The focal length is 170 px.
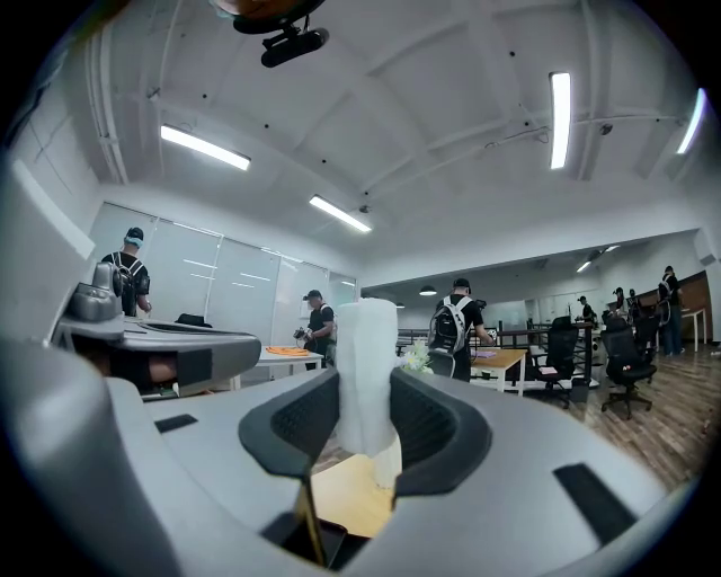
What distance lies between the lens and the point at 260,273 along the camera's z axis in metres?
2.788

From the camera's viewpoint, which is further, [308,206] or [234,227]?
[308,206]

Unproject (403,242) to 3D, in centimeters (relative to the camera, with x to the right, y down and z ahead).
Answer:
(94.0, -109.9, 403.3)

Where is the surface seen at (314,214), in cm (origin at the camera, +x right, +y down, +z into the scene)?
(-117.0, -170.8, 371.9)

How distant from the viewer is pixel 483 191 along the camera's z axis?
2847 mm

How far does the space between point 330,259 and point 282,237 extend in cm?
124.4

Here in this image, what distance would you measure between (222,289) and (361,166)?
313.4 cm

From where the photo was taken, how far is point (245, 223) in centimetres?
268.3

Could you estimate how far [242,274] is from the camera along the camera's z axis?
254.9 centimetres

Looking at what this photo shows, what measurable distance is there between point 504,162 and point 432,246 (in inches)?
84.99

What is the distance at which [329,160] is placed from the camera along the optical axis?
2.524 m

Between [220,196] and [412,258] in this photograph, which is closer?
[220,196]

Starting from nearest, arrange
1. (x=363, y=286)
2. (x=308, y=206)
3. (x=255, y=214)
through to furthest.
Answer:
(x=255, y=214) < (x=308, y=206) < (x=363, y=286)

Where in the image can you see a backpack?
(453,326)

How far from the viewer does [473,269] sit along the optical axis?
2.937 m

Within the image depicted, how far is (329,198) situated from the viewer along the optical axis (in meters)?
3.291

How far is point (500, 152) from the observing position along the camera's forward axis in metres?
1.928

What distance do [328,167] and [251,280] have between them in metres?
2.409
